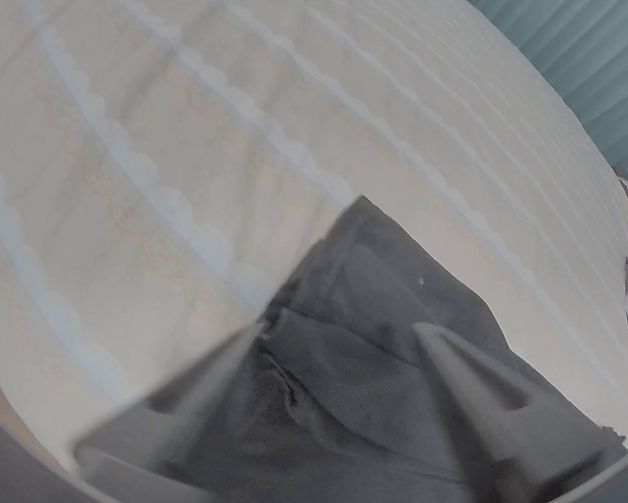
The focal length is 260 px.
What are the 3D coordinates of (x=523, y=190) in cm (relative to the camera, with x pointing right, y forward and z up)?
(25.0, 24.4, 6.3)

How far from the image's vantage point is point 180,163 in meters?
0.129

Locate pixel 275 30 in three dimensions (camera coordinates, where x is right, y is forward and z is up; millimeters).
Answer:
(-39, 178, 194)

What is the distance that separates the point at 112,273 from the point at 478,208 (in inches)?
10.35

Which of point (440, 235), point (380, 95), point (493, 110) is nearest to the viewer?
point (440, 235)

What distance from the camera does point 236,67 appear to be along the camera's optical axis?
0.155m

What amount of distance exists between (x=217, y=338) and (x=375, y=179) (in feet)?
0.444

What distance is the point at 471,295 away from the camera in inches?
6.47

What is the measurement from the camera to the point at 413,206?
174 mm

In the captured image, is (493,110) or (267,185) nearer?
(267,185)

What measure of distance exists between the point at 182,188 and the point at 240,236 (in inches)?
1.59

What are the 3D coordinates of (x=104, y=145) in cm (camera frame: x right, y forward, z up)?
(-11.9, 11.5, 5.3)

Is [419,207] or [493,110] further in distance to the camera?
[493,110]

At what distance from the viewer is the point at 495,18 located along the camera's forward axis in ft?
2.540

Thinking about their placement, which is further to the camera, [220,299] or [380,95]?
[380,95]

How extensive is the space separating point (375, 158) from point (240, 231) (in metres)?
0.108

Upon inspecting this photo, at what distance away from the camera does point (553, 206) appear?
268 mm

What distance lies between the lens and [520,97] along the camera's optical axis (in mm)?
368

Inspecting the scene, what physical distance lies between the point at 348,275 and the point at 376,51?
24.3 centimetres

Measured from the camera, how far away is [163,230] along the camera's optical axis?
0.120 meters

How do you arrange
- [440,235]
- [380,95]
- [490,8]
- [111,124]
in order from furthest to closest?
[490,8], [380,95], [440,235], [111,124]

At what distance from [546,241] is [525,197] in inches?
2.28

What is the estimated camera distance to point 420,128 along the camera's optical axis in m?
0.204
